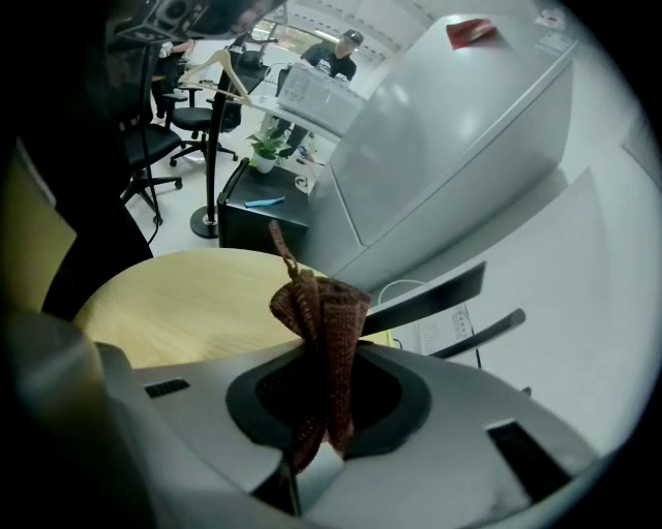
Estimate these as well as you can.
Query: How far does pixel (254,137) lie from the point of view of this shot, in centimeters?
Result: 54.5 centimeters.
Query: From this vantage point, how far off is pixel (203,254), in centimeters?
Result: 18.6 centimeters.
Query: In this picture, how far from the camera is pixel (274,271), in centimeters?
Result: 23.7 centimeters.
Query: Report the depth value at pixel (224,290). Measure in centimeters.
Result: 18.3 centimeters.
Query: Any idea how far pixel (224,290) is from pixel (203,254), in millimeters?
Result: 64 millimeters.
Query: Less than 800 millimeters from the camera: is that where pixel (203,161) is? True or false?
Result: False.
